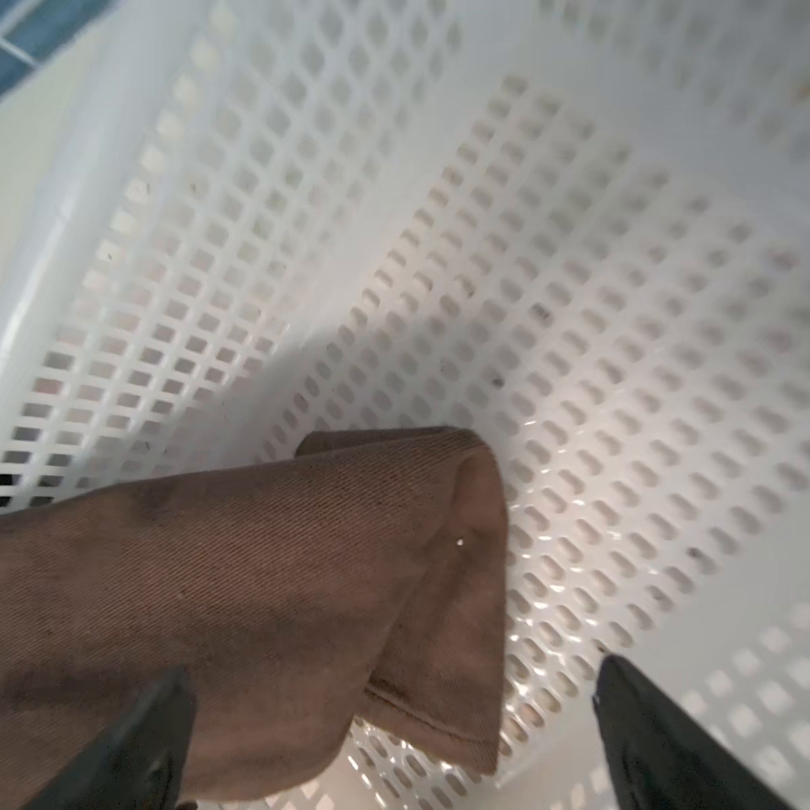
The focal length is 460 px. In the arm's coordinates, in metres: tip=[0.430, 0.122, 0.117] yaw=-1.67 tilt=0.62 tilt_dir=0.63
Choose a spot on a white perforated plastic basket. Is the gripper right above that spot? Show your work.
White perforated plastic basket: at (646, 237)
Going straight down, the gripper lands at: (483, 549)
Gap right in the picture ≈ 0.056 m
Gap up in the picture ≈ 0.108 m
Picture right, in the arm's axes = (cos(yaw), sin(yaw)) = (cos(-1.67), sin(-1.67)) = (-0.099, -0.995)
Picture up, in the arm's axes = (-sin(yaw), cos(yaw)) = (0.995, -0.099)
Move = gap right × picture right + gap up × picture up = 0.056 × (-0.099, -0.995) + 0.108 × (0.995, -0.099) = (0.102, -0.066) m
Goal = tip + move = (0.430, 0.122) + (0.102, -0.066) = (0.532, 0.056) m
Length of the move = √(0.102² + (-0.066)²) = 0.121 m
Lined up (within 0.02 m)? 0.121 ≥ 0.02, so no
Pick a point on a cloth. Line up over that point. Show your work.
Cloth: at (309, 578)
Going straight down, the gripper lands at: (483, 549)
Gap right in the picture ≈ -0.049 m
Gap up in the picture ≈ -0.003 m
Picture right, in the arm's axes = (cos(yaw), sin(yaw)) = (cos(-1.67), sin(-1.67)) = (-0.099, -0.995)
Picture up, in the arm's axes = (-sin(yaw), cos(yaw)) = (0.995, -0.099)
Move = gap right × picture right + gap up × picture up = -0.049 × (-0.099, -0.995) + (-0.003) × (0.995, -0.099) = (0.002, 0.049) m
Goal = tip + move = (0.430, 0.122) + (0.002, 0.049) = (0.432, 0.171) m
Length of the move = √(0.002² + 0.049²) = 0.049 m
Lined up already (within 0.02 m)? 0.049 ≥ 0.02, so no
